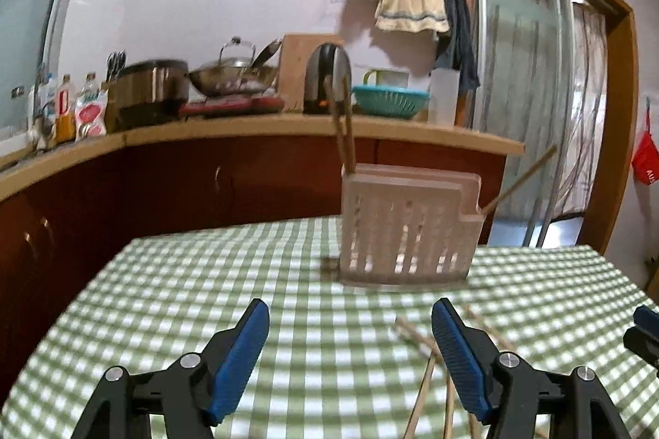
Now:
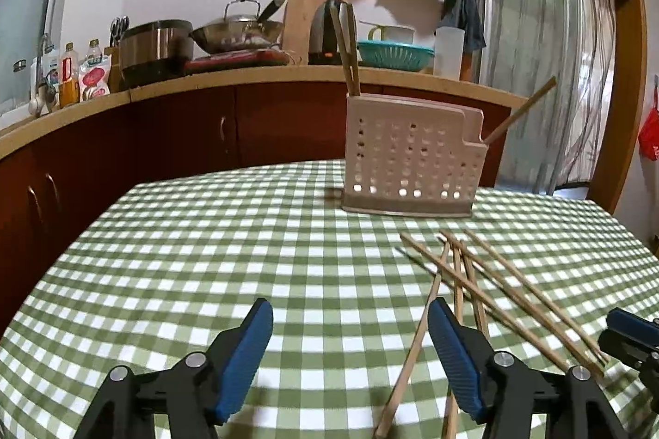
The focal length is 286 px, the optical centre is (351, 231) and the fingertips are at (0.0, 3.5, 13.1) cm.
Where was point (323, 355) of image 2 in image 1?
out of view
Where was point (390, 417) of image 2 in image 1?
out of view
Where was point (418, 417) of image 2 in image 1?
out of view
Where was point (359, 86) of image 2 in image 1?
[354, 159]
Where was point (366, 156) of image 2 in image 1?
[362, 234]
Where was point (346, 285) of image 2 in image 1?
[344, 371]
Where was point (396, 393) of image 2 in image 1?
out of view
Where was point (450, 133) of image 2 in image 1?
[447, 207]
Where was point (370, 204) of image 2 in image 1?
[366, 279]
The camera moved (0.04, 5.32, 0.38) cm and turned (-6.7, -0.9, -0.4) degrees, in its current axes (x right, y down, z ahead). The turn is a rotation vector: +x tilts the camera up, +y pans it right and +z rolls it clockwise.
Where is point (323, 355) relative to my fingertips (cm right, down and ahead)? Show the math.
Match in image 1: out of view, so can't triangulate
Depth by eye ~ 18.4 cm
Right of the camera ~ -2.0 cm
Down from the camera ~ 8.6 cm
Offset = (right, down, depth) - fingertips = (-2.0, 8.6, 18.4) - (0.0, 3.5, 13.1) = (-2.0, 5.1, 5.3) cm
Between the fingers? no
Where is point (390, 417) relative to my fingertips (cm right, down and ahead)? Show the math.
Match in image 1: out of view, so can't triangulate
Depth by eye ~ 14.6 cm
Right of the camera ~ 2.3 cm
Down from the camera ~ 11.3 cm
Offset = (right, down, depth) - fingertips = (2.3, 11.3, 14.6) - (0.0, 3.5, 13.1) = (2.3, 7.8, 1.5) cm
Between the fingers? no
